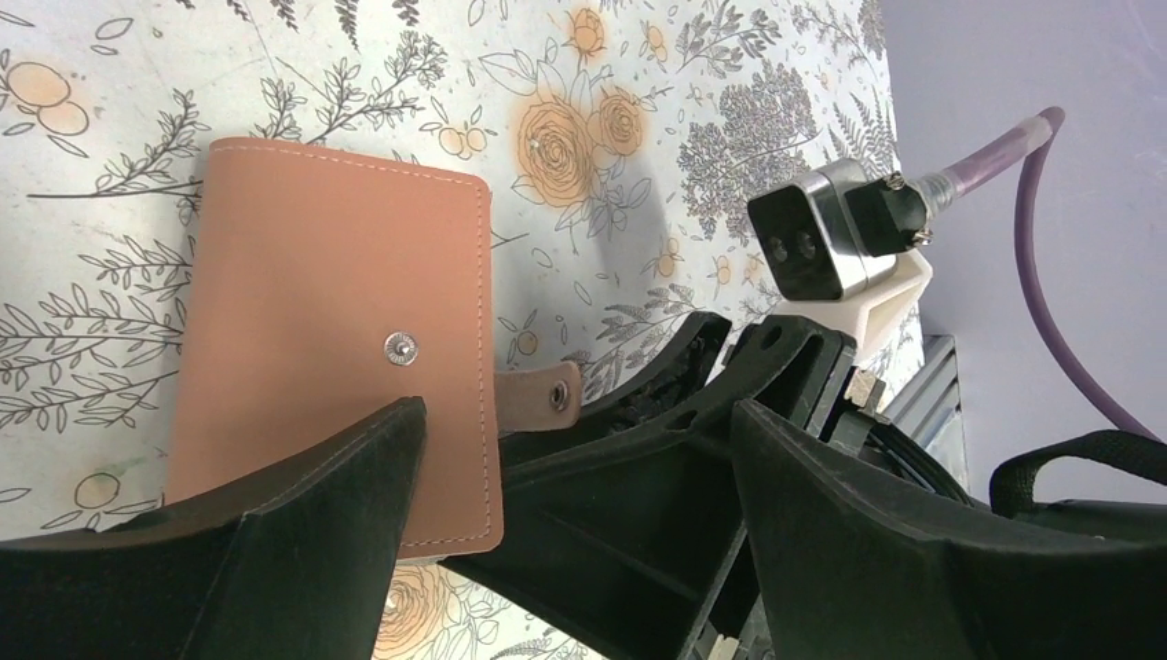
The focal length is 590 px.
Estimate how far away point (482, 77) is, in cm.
21.2
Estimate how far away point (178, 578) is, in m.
0.059
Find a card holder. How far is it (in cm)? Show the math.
Location: (330, 316)
Opposite edges: (185, 322), (581, 392)
Size in pixels = sqrt((581 - 185)^2 + (392 - 322)^2) = 402 px
Actual size: about 10.5 cm
Distance = focal length * actual size / size in pixels = 590 * 10.5 / 402 = 15.4 cm
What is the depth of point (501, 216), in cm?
21.8
